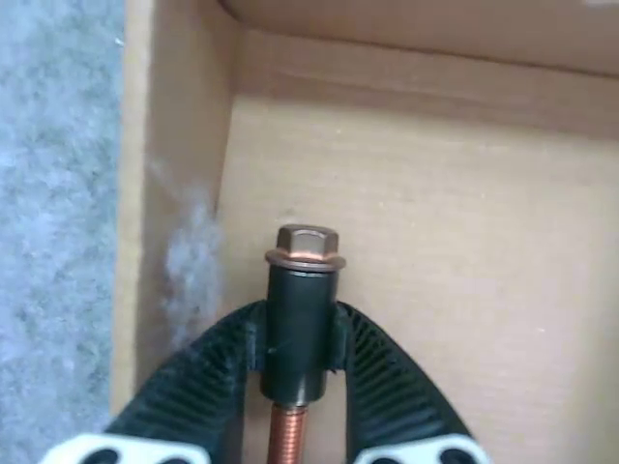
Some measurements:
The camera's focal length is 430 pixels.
Assess if point (283, 357) is at a larger distance from the camera than point (449, 302). Answer yes or no.
=> no
Please report the distance between the lens and point (234, 393). Answer in meters.
=> 0.088 meters
Is point (462, 399) less than 0.28 meters away from where the picture was taken? Answer yes or no.
=> yes
Estimate how far point (234, 393) lies from point (449, 302) in the physical scene. Answer in meters.
=> 0.074 meters
